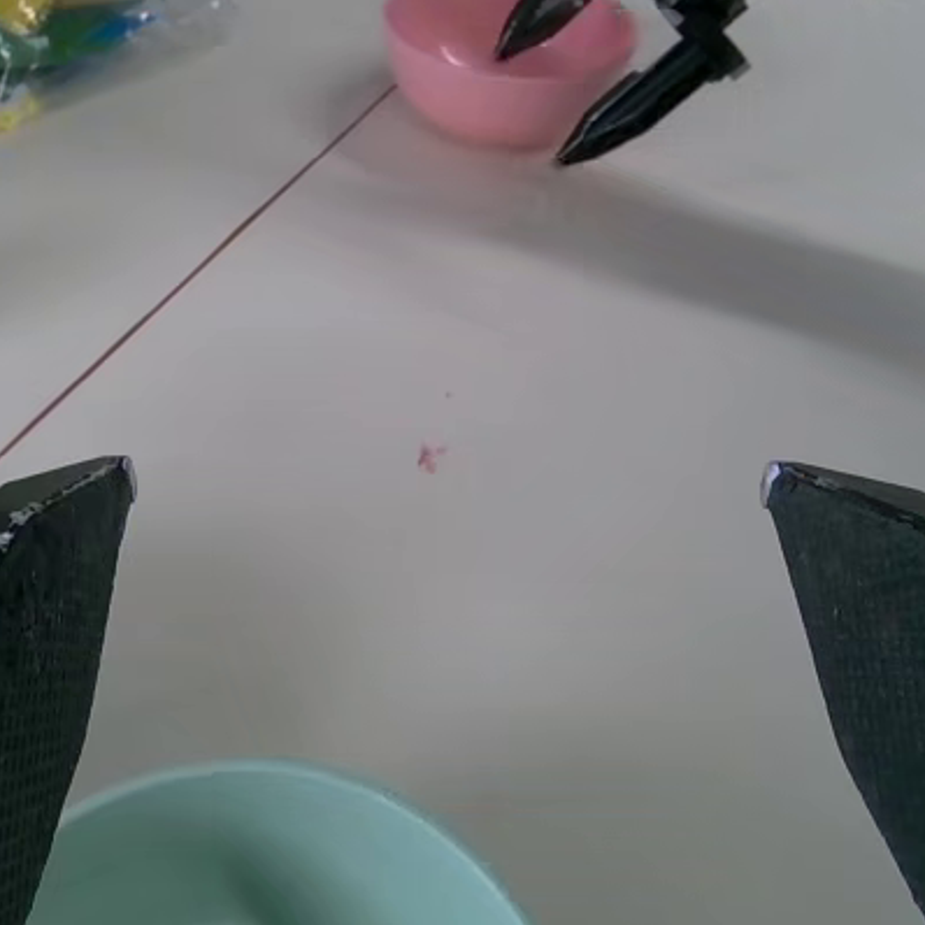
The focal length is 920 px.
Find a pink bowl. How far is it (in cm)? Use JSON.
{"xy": [524, 103], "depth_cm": 40.2}
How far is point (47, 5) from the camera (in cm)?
43.3
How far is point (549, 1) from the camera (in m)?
0.409
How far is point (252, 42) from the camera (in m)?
0.497
